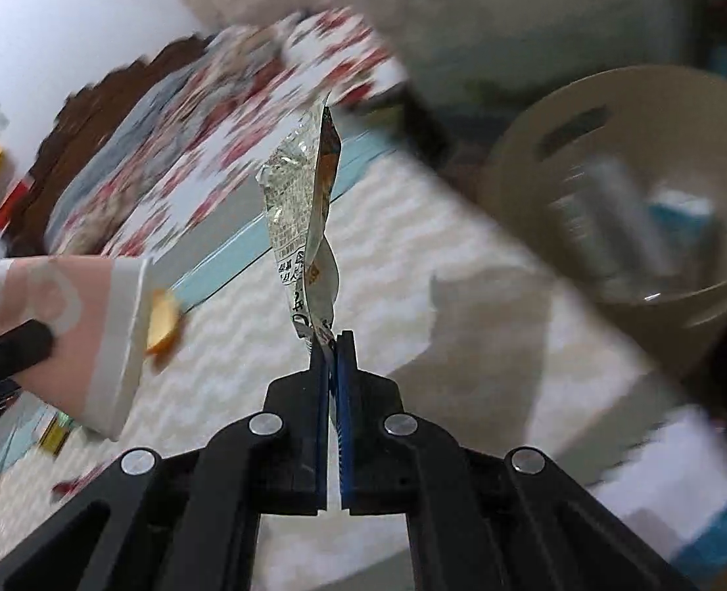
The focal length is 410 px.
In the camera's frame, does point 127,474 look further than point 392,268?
No

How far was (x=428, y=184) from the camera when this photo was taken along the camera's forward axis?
259 millimetres

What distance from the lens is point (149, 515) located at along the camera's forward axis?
0.189ft

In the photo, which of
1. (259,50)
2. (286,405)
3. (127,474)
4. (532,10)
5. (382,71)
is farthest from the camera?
(259,50)

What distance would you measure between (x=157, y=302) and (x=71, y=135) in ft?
7.05

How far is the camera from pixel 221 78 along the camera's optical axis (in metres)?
1.33

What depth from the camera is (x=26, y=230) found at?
1.70m

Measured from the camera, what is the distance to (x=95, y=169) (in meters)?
1.63

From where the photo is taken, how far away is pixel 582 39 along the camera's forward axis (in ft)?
0.93

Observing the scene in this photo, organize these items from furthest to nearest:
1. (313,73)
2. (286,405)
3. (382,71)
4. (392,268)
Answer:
1. (313,73)
2. (382,71)
3. (392,268)
4. (286,405)

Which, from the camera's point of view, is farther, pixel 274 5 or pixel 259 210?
pixel 274 5

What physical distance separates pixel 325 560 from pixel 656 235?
0.953ft

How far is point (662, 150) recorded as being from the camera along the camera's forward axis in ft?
0.83

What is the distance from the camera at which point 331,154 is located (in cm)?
12.6

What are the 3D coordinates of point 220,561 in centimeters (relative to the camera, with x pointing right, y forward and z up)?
(-2.0, 4.8, -4.0)

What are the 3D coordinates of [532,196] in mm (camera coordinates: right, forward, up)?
(130, 285, 72)

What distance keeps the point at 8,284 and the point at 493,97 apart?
504mm

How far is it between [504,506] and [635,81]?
31.7 cm

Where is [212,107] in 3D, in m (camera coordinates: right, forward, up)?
(-0.559, 1.326, 0.695)

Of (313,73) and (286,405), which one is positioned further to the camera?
(313,73)

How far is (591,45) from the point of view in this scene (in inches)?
11.17

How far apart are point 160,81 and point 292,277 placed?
2.37 meters

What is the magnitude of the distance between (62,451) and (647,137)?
0.63 metres
